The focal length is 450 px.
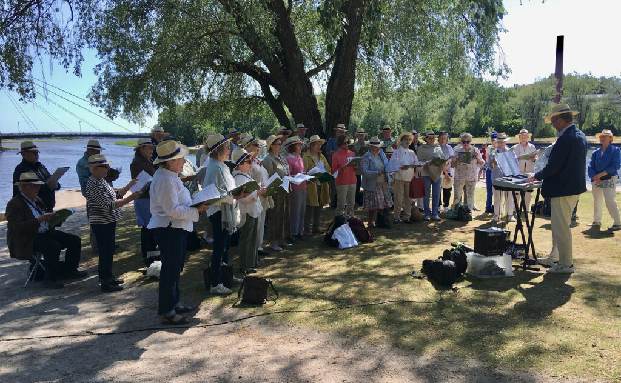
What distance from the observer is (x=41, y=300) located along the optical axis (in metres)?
5.54

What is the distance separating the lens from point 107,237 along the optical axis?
5.70 m

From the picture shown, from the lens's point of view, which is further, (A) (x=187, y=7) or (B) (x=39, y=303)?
(A) (x=187, y=7)

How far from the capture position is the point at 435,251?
7273mm

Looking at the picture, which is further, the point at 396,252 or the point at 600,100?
the point at 600,100

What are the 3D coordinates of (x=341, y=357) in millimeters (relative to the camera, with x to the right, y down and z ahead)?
(267, 1421, 3830)

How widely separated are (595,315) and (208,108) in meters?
12.6

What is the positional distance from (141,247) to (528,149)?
26.4ft

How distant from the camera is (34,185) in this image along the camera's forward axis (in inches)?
234

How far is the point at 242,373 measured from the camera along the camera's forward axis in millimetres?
3594

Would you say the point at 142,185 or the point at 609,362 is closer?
the point at 609,362

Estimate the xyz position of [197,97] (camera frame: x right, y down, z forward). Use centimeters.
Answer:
(-318, -263, 1262)

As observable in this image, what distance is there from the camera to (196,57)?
10.7 metres

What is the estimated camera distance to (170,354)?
397cm

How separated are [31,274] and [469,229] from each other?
7570 millimetres

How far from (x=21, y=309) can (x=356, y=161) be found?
5.71 meters

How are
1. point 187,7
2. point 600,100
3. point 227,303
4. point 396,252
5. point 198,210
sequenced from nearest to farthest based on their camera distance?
point 198,210 < point 227,303 < point 396,252 < point 187,7 < point 600,100

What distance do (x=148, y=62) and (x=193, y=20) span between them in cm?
171

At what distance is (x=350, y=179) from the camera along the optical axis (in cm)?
888

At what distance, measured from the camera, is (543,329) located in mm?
4250

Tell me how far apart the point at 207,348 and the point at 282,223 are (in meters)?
3.81

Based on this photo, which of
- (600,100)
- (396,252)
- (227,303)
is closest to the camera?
(227,303)

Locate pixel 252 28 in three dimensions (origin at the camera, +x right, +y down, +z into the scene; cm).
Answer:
(-130, -368, 1010)
